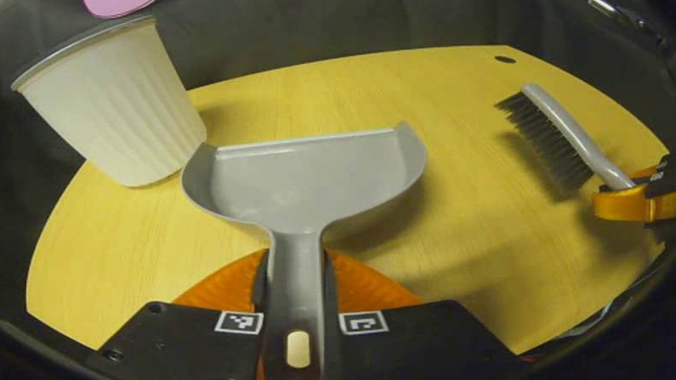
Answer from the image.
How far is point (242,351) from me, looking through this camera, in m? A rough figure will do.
0.06 m
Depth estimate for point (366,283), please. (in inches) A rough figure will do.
4 in
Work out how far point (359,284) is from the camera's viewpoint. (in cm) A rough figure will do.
11 cm
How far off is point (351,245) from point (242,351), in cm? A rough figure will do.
13 cm
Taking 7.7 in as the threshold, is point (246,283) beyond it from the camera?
no
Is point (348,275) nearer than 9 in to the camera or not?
yes
